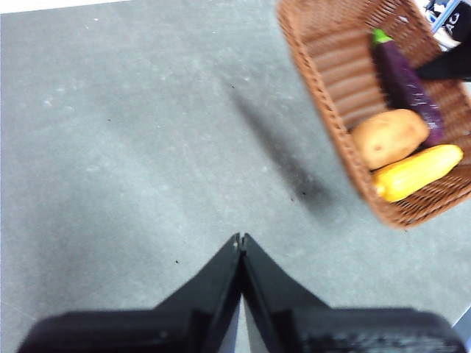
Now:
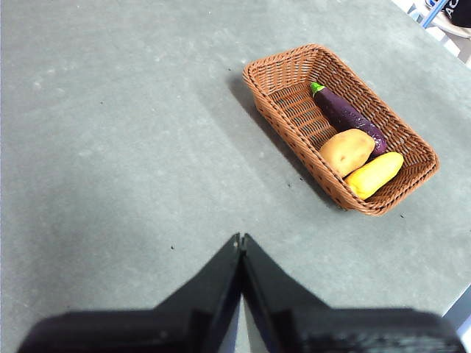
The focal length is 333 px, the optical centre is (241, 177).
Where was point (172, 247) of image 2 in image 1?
[177, 261]
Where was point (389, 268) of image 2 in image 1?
[394, 282]
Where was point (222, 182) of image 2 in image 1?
[226, 196]
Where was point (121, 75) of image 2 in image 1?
[129, 93]
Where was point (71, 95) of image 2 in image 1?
[80, 112]
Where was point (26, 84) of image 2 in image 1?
[36, 103]
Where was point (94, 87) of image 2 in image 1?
[102, 105]
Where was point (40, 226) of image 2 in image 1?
[49, 241]
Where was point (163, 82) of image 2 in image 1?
[168, 100]
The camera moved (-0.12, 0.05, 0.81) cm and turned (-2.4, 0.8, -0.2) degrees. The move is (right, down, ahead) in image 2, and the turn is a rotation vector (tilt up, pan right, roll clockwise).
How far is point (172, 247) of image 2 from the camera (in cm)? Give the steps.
Match in image 1: (177, 261)
Lens distortion: small
Corrected for the turn = (177, 261) rotated by (2.4, -0.8, 0.2) degrees = (173, 246)
Parallax in x = 173 − 172 = 1 px, too small to triangulate
Depth ≈ 39.6 cm
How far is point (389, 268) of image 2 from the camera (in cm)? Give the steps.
Match in image 1: (394, 282)
Lens distortion: small
Corrected for the turn = (394, 282) rotated by (2.4, -0.8, 0.2) degrees = (386, 267)
Parallax in x = 386 − 389 = -3 px, too small to triangulate
Depth ≈ 45.9 cm
